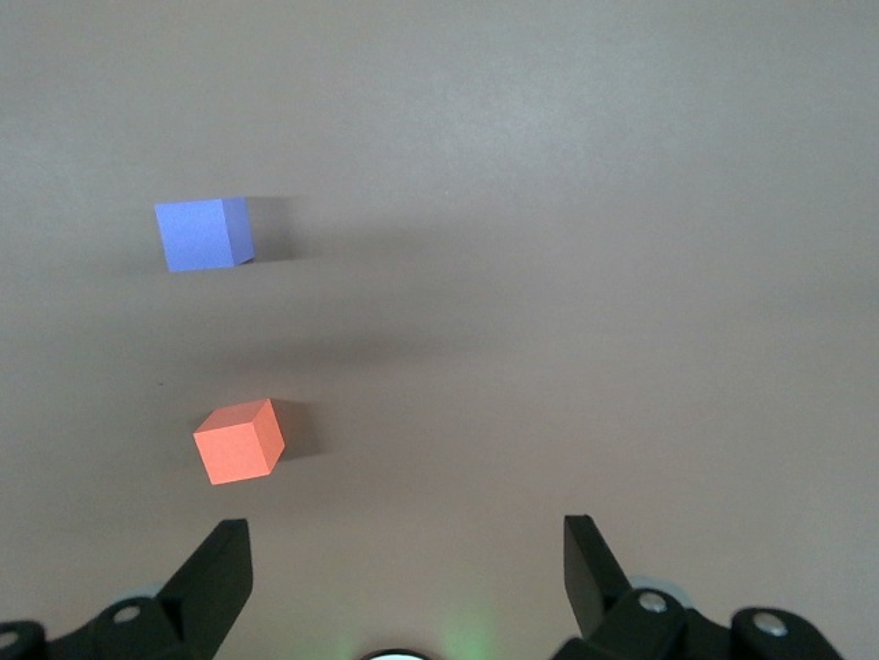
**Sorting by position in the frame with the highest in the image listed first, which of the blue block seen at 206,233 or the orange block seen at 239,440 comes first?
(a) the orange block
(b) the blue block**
(b)

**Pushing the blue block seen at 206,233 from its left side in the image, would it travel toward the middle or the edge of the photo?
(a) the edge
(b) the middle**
(b)

